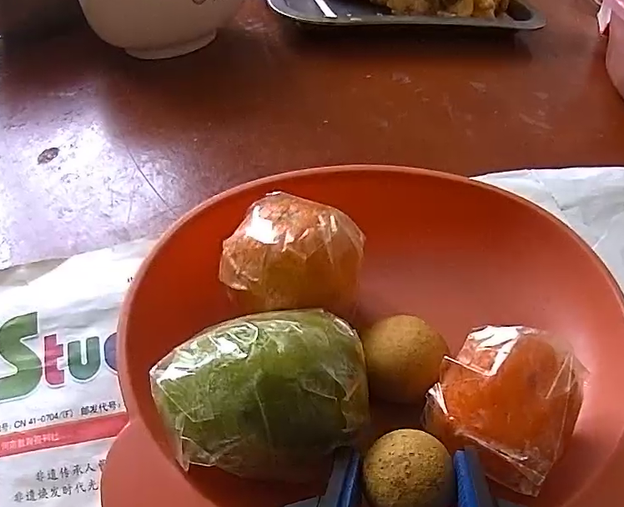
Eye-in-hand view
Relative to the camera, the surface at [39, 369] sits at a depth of 15.1 cm.
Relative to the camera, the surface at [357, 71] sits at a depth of 28.9 cm.
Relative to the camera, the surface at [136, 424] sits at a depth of 11.8 cm.
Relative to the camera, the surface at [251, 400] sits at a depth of 10.5 cm.
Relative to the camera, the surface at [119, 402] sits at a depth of 14.7 cm.
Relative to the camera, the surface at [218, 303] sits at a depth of 16.1 cm.
